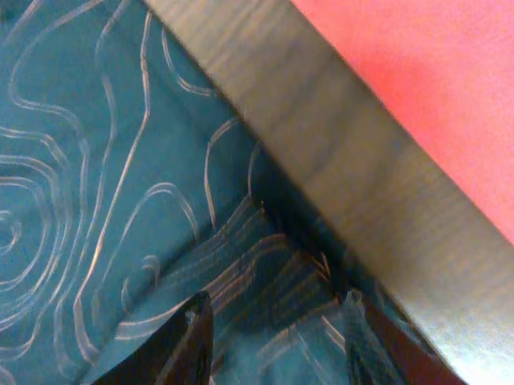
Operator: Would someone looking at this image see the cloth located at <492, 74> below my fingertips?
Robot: No.
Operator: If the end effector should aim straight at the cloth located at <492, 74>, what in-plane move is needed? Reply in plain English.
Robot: 2.8 inches right and 2.3 inches up.
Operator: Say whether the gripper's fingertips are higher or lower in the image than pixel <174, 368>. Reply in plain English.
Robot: The gripper's fingertips are higher in the image.
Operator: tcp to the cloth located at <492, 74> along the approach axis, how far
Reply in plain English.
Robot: That'd be 2.0 inches.
